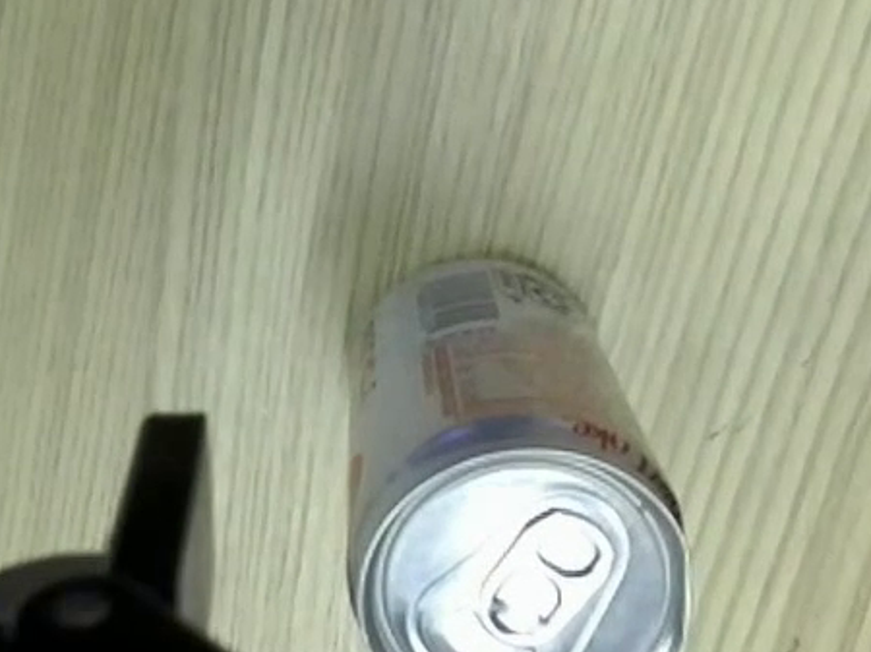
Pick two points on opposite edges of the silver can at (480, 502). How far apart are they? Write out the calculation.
Actual span ≈ 5.3 cm
Edge pixels: (351, 502), (676, 502)
Apparent span = 676 − 351 = 325 px
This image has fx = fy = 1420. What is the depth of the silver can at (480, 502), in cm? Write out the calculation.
Distance = focal length × actual span / apparent span = 1420 × 5.3 / 325 = 23.2 cm
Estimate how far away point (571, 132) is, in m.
0.312
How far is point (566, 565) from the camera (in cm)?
23.0
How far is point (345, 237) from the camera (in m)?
0.319
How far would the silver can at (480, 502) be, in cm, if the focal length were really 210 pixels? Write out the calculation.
Distance = focal length × actual span / apparent span = 210 × 5.3 / 325 = 3.4 cm
